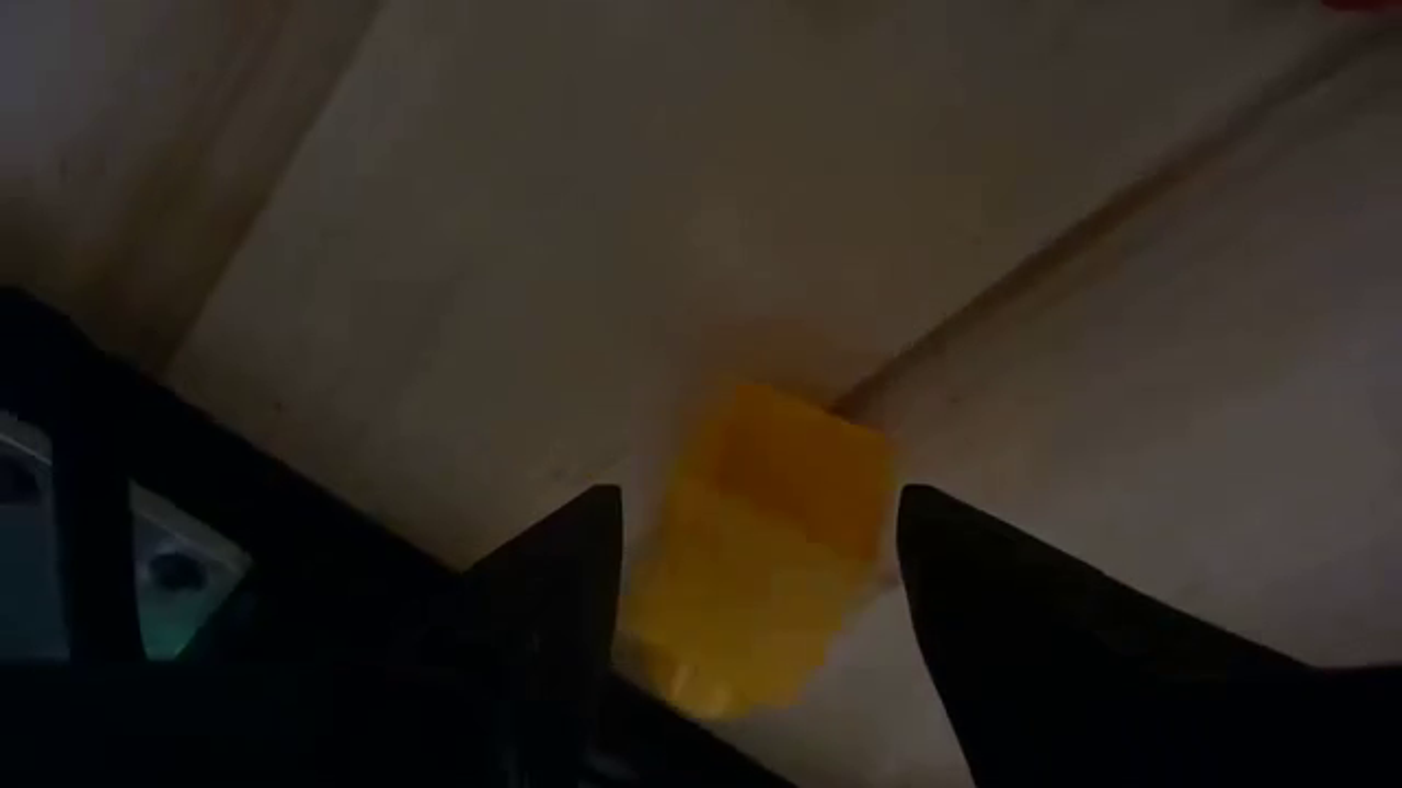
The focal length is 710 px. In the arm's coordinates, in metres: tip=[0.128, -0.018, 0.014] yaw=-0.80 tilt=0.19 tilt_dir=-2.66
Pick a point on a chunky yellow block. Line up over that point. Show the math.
Chunky yellow block: pixel (752, 576)
Spot straight below the gripper: (771, 524)
Error right in the picture ≈ -0.003 m
Error up in the picture ≈ -0.009 m
Picture right, in the arm's axes = (cos(yaw), sin(yaw)) = (cos(-0.80), sin(-0.80)) = (0.697, -0.717)
Picture up, in the arm's axes = (-sin(yaw), cos(yaw)) = (0.717, 0.697)
Move = error right × picture right + error up × picture up = -0.003 × (0.697, -0.717) + (-0.009) × (0.717, 0.697) = (-0.009, -0.004) m
New position = tip + move = (0.128, -0.018) + (-0.009, -0.004) = (0.119, -0.022) m
Distance to move = √((-0.009)² + (-0.004)²) = 0.010 m
Lined up before the move (within 0.02 m)? 0.010 < 0.02, so yes
